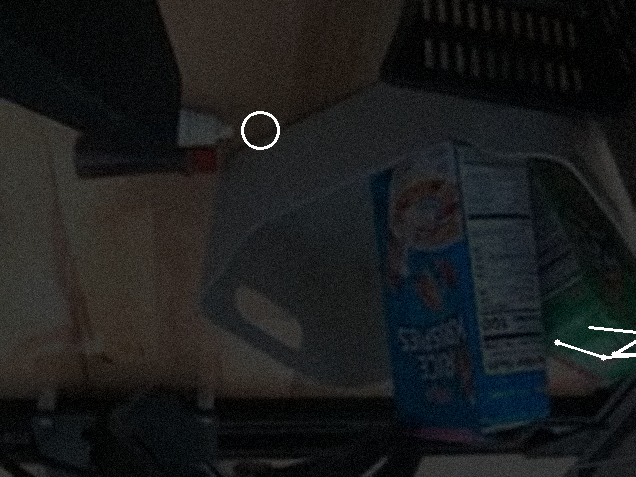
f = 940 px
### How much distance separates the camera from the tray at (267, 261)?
537 mm

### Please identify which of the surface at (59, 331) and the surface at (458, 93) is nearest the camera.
The surface at (458, 93)

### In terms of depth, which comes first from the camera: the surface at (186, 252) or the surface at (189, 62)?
The surface at (189, 62)

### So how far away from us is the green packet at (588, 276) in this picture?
416 mm

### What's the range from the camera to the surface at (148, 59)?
105 mm

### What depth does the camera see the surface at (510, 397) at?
390 mm

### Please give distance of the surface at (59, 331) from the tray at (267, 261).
173 mm

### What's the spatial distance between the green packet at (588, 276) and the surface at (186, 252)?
249 mm

